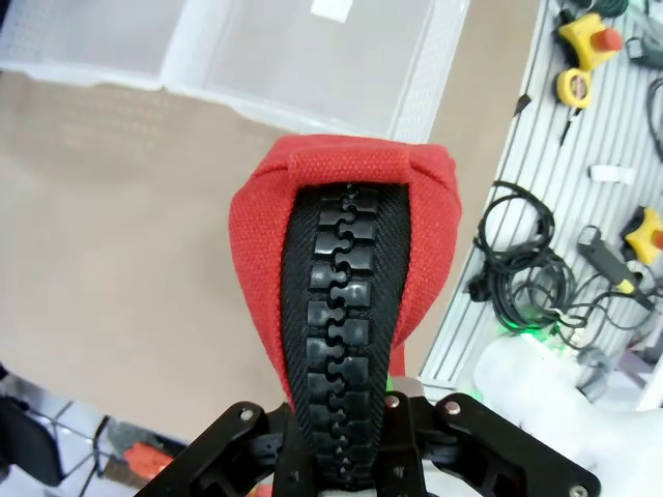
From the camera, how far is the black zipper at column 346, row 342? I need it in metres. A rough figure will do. The depth of the black zipper at column 346, row 342 is 0.07 m.
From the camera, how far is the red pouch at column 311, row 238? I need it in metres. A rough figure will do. The depth of the red pouch at column 311, row 238 is 0.08 m.
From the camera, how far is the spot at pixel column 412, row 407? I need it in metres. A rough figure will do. The depth of the spot at pixel column 412, row 407 is 0.10 m.
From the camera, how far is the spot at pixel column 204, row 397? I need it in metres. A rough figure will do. The depth of the spot at pixel column 204, row 397 is 0.42 m.
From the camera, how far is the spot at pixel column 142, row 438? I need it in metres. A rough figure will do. The depth of the spot at pixel column 142, row 438 is 1.32 m.
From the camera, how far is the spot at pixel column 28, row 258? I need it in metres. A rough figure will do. The depth of the spot at pixel column 28, row 258 is 0.35 m.
